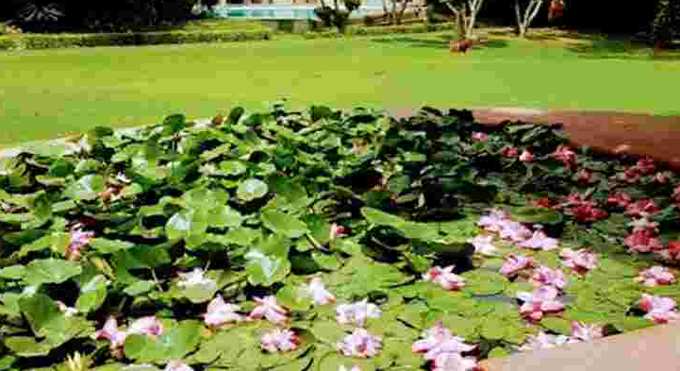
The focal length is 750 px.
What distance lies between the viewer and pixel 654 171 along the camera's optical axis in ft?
15.1

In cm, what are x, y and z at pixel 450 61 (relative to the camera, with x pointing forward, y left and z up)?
(1328, -196, 220)

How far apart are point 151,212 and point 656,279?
2.13 metres

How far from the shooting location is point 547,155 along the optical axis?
4.86m

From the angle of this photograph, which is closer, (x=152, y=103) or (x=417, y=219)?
(x=417, y=219)

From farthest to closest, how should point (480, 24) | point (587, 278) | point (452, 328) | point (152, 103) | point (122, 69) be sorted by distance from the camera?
point (480, 24), point (122, 69), point (152, 103), point (587, 278), point (452, 328)

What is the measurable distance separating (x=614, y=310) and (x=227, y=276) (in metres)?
1.42

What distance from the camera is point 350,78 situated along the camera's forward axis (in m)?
10.7

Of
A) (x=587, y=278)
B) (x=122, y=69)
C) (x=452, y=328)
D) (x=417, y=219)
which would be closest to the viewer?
(x=452, y=328)

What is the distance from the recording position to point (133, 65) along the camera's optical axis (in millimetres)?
13003

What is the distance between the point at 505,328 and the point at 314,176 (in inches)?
68.2

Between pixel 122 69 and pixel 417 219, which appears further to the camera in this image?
pixel 122 69

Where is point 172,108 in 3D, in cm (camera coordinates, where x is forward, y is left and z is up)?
(808, 183, 84)

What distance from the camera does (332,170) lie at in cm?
419

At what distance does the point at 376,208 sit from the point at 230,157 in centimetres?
113

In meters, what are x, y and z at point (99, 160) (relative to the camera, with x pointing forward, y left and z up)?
(4.41, 1.43, 0.15)

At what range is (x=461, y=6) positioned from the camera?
53.2 ft

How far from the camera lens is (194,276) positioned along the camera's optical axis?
2.86m

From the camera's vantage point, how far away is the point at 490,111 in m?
6.33

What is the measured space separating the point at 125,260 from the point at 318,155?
1.84 meters

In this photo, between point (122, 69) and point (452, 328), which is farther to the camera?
point (122, 69)

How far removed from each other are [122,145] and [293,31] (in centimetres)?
1791

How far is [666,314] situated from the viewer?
2606 mm
